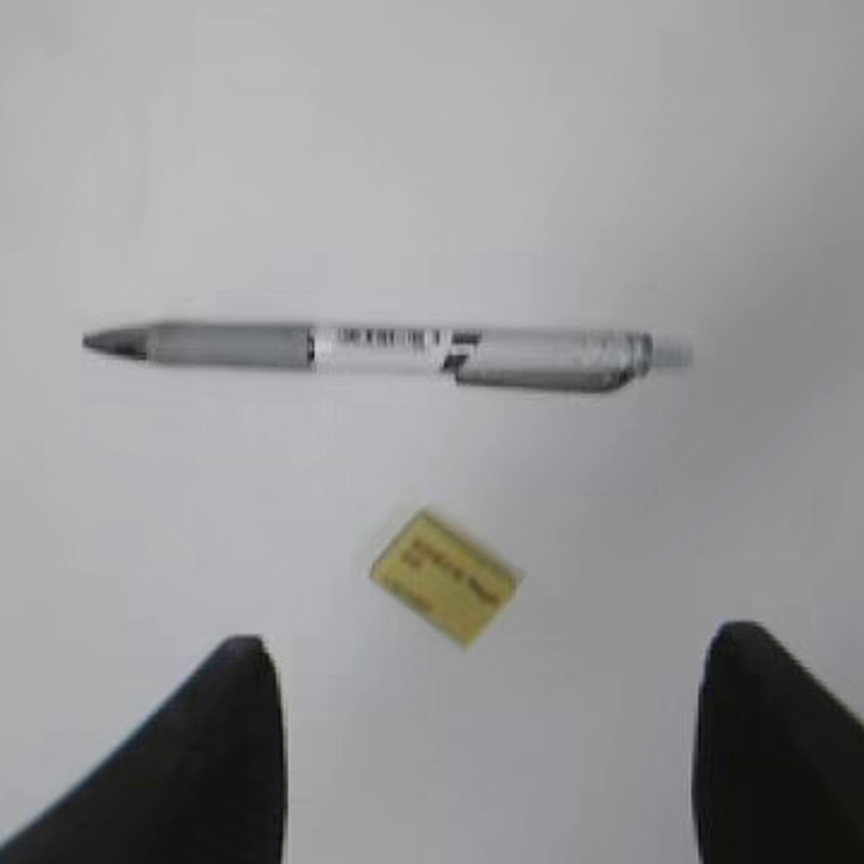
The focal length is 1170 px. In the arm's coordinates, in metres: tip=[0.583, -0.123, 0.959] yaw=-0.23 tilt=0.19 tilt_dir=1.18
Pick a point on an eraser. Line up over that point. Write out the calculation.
Eraser: at (450, 579)
Where the gripper would land: (461, 404)
Gap right in the image: about -0.003 m
Gap up in the image: about -0.043 m
Image right, in the arm's axes = (cos(yaw), sin(yaw)) = (cos(-0.23), sin(-0.23)) = (0.974, -0.228)
Image up, in the arm's axes = (-sin(yaw), cos(yaw)) = (0.228, 0.974)
Move = gap right * image right + gap up * image up = -0.003 * (0.974, -0.228) + (-0.043) * (0.228, 0.974) = (-0.013, -0.041) m
Target = tip + move = (0.583, -0.123) + (-0.013, -0.041) = (0.570, -0.164) m
Distance to move = sqrt((-0.013)^2 + (-0.041)^2) = 0.043 m
Lined up to begin with (within 0.02 m)? 0.043 >= 0.02, so no
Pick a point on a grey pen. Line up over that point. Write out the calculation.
Grey pen: at (387, 349)
Where the gripper would land: (461, 404)
Gap right in the image: about -0.017 m
Gap up in the image: about 0.016 m
Image right, in the arm's axes = (cos(yaw), sin(yaw)) = (cos(-0.23), sin(-0.23)) = (0.974, -0.228)
Image up, in the arm's axes = (-sin(yaw), cos(yaw)) = (0.228, 0.974)
Move = gap right * image right + gap up * image up = -0.017 * (0.974, -0.228) + 0.016 * (0.228, 0.974) = (-0.013, 0.019) m
Target = tip + move = (0.583, -0.123) + (-0.013, 0.019) = (0.570, -0.104) m
Distance to move = sqrt((-0.013)^2 + 0.019^2) = 0.023 m
Lined up to begin with (within 0.02 m)? 0.023 >= 0.02, so no
